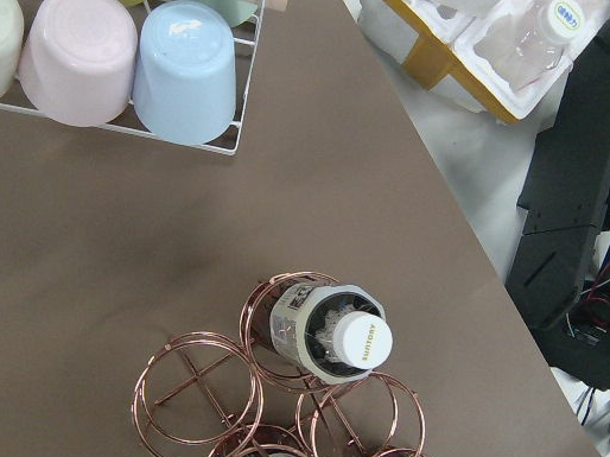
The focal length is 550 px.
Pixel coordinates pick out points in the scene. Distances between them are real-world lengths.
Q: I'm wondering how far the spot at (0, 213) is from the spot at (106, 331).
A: They're about 13.0cm apart.
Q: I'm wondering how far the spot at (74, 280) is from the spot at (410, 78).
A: They're about 42.4cm apart.
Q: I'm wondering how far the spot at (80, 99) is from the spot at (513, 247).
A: They're about 51.3cm apart.
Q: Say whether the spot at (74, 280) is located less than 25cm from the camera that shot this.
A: no
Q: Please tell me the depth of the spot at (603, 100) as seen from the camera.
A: I'd say 58.4cm.
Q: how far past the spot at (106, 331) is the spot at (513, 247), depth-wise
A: That's about 19.2cm.
